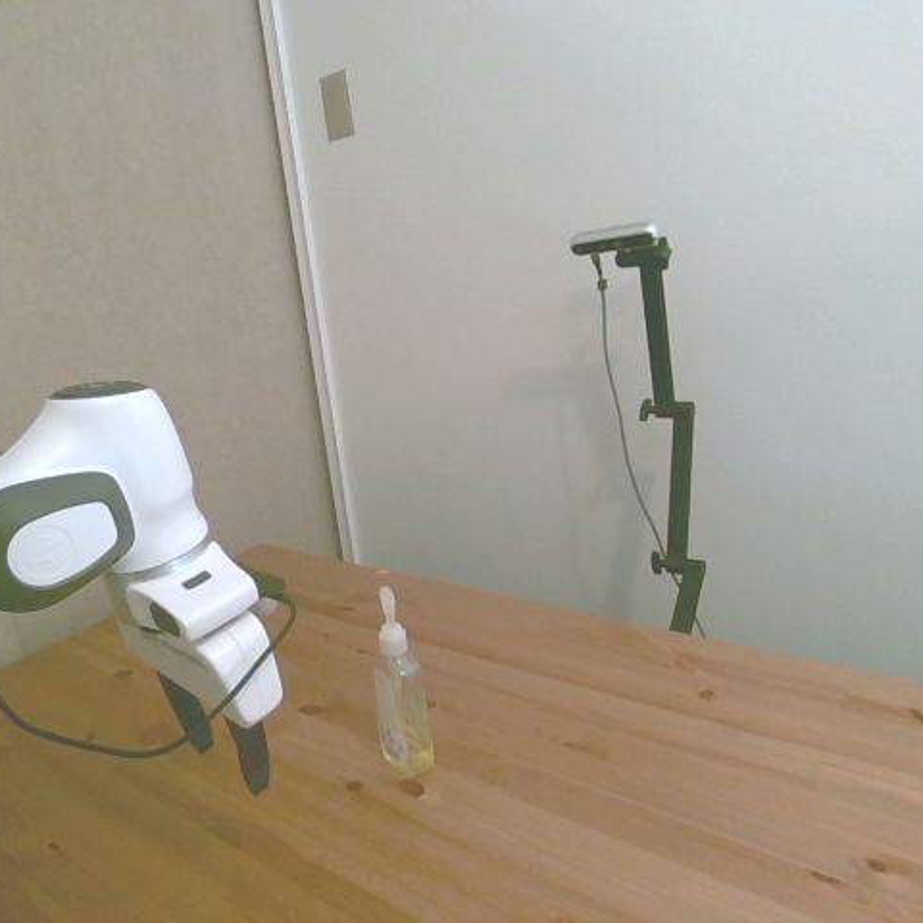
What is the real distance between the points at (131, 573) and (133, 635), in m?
0.134
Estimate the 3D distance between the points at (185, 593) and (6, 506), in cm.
13.6
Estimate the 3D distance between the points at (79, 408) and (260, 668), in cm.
22.2
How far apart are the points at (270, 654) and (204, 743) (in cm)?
19.2
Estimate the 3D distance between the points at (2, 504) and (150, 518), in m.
0.103
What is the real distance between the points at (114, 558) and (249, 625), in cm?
10.7
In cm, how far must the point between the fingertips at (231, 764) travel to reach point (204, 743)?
4.1
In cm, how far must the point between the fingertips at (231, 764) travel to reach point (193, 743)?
4.4
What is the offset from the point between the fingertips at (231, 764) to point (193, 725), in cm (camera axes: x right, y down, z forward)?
-3.7, -2.8, 1.6
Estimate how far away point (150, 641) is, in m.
0.635
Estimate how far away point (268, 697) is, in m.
0.557
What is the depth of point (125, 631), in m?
0.675
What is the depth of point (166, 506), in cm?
55.0
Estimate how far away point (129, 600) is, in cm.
56.2
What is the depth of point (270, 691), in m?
0.558
